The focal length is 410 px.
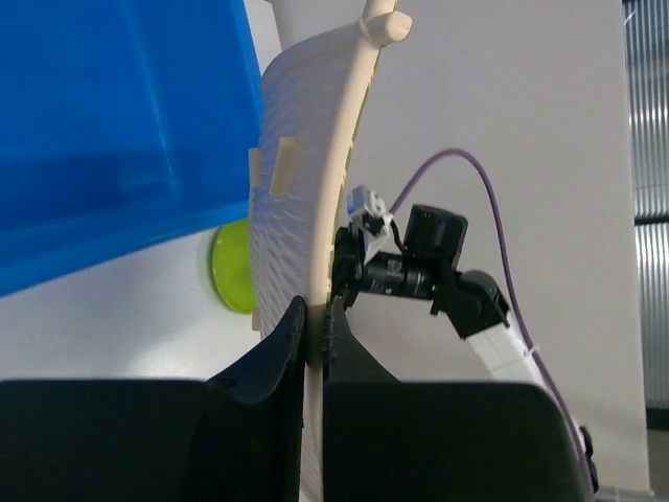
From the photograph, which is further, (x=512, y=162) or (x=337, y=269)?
(x=512, y=162)

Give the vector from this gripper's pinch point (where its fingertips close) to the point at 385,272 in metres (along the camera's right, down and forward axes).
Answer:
(0.067, 0.004, 0.346)

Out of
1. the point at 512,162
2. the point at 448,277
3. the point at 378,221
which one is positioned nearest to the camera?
the point at 378,221

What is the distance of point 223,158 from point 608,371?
2.398 feet

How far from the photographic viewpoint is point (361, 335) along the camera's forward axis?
0.917 meters

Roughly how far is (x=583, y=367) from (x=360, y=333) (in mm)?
434

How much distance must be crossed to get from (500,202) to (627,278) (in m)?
0.236

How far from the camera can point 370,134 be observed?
0.792 m

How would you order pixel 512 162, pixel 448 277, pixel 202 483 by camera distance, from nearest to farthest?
pixel 202 483, pixel 448 277, pixel 512 162

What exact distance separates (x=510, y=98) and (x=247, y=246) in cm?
49.3

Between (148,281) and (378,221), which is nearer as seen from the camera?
(378,221)

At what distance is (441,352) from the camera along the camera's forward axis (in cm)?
84.8

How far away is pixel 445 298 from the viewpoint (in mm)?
489

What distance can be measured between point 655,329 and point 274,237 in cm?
275.0

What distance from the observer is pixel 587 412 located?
74.9cm

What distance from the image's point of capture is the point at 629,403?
0.714m

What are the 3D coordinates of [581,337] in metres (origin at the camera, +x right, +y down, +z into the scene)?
(0.437, 0.146, 0.720)

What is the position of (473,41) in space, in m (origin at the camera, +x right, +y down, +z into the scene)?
(0.230, -0.354, 0.675)

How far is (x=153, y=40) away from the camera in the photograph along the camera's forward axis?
0.500 meters

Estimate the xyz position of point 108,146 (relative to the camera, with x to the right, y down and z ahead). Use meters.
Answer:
(-0.252, -0.120, 0.454)

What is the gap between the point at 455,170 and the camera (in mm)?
740

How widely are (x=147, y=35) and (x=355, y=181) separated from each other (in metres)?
0.445

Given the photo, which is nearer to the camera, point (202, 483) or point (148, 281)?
point (202, 483)

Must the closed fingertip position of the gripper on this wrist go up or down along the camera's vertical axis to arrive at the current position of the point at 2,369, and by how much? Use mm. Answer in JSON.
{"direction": "down", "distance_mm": 84}

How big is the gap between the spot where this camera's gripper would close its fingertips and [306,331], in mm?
29

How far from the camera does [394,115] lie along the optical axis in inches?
30.04

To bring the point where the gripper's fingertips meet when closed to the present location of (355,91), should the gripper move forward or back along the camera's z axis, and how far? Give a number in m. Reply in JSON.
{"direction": "back", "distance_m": 0.028}
